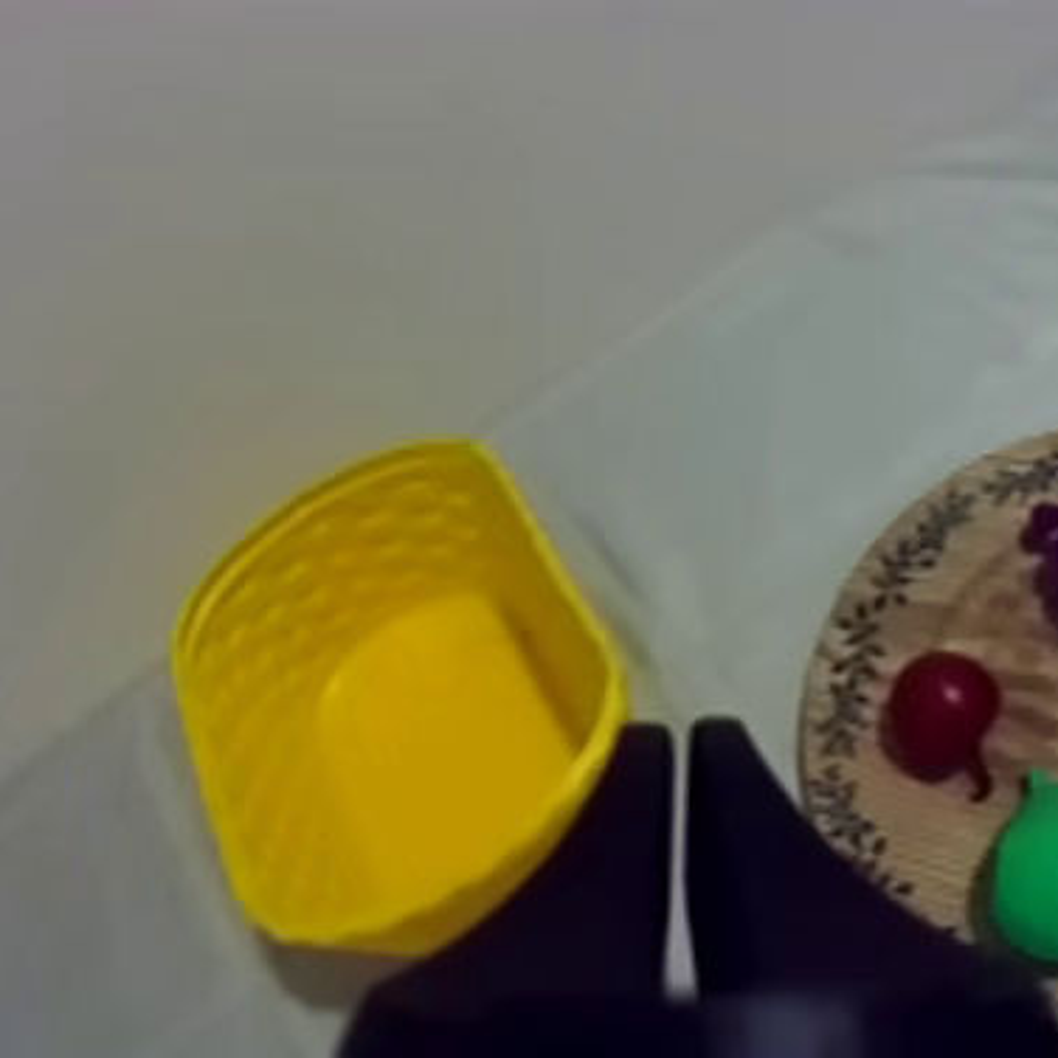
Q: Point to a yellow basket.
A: [240, 704]
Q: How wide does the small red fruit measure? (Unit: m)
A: about 0.049 m
